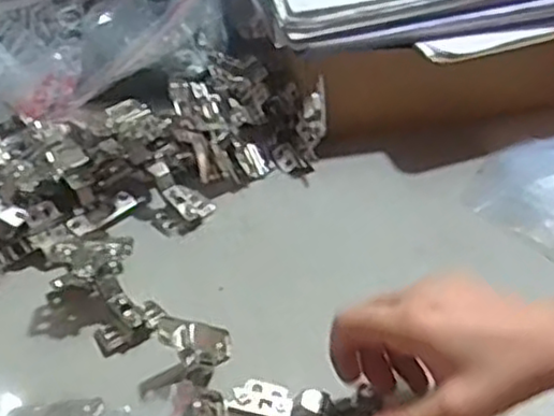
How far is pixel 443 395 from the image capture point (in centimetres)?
39.5

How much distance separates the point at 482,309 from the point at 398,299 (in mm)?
47

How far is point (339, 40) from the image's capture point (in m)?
0.650

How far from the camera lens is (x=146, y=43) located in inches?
30.07

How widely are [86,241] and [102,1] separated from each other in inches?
12.91

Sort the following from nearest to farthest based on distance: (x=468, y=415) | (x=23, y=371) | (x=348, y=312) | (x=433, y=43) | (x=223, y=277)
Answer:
(x=468, y=415) < (x=348, y=312) < (x=23, y=371) < (x=223, y=277) < (x=433, y=43)

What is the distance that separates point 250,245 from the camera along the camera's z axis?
0.602 metres

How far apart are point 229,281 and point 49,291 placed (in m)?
0.138

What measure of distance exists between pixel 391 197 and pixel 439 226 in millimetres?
53

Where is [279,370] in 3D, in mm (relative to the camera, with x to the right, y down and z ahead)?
(3, 109, 510)

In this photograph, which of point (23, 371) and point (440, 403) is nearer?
point (440, 403)

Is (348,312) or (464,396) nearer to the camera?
(464,396)

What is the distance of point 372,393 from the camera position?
18.61 inches

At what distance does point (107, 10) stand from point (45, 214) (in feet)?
0.926

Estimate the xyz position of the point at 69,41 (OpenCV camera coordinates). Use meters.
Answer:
(-0.220, -0.178, 0.797)

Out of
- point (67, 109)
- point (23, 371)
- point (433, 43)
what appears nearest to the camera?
point (23, 371)

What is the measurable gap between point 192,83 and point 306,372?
358 millimetres

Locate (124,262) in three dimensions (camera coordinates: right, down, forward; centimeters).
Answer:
(-12.2, 4.3, 61.1)

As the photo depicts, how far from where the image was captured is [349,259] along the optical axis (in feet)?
1.899

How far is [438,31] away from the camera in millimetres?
655

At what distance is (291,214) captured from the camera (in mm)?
627

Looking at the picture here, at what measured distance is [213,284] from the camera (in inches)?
22.94

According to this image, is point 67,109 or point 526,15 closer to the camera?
point 526,15
